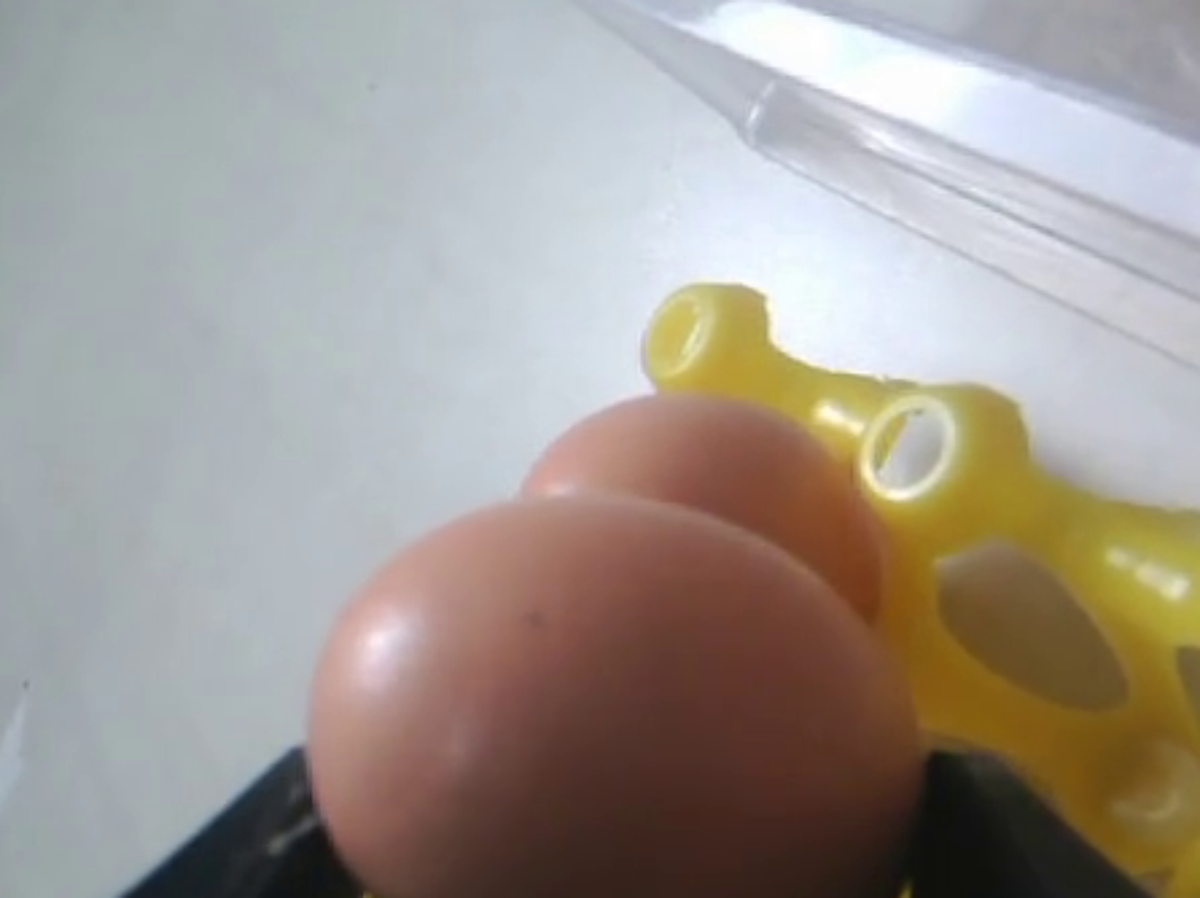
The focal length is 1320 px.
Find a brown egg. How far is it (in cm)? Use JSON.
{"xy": [617, 767], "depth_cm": 8.6}
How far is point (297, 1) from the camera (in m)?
0.40
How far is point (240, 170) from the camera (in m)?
0.40
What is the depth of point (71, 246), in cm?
48.2
